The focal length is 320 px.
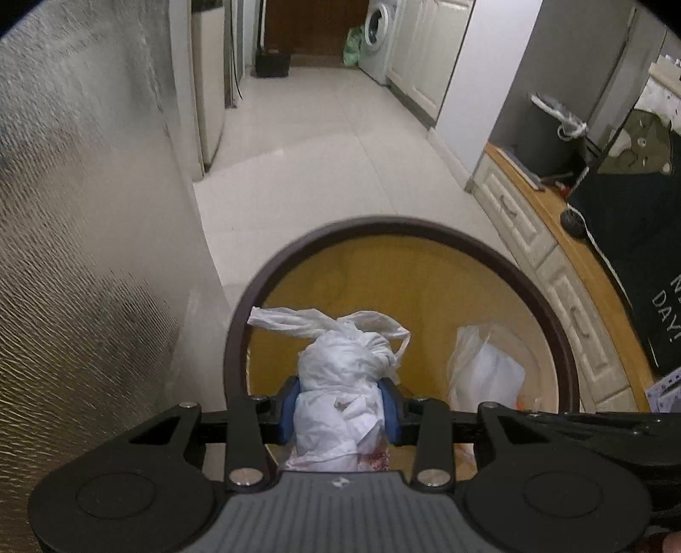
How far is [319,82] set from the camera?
184.2 centimetres

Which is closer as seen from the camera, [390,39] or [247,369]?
[247,369]

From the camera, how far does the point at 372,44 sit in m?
1.830

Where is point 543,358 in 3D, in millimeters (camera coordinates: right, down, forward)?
(168, 40, 222)

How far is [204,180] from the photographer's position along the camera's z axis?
1.057 metres

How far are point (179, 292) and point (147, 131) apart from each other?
19.1 centimetres

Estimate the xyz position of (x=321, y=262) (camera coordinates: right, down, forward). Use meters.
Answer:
(-0.015, -0.039, 0.257)

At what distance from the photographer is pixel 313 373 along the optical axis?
0.142 m

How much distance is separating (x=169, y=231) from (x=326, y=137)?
1.265 meters

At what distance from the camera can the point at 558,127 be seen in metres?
0.754

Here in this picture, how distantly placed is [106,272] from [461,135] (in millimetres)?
1449

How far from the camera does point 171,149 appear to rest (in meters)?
0.295

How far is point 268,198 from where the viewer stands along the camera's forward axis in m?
1.034

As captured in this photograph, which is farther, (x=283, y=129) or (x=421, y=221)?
(x=283, y=129)

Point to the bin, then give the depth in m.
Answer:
[562, 341], 0.208 m

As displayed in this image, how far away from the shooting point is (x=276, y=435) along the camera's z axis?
10.0 centimetres

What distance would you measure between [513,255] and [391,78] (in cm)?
165.4

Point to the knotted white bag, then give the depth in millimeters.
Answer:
(344, 373), 140 millimeters

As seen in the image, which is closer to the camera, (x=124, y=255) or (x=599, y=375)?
(x=124, y=255)
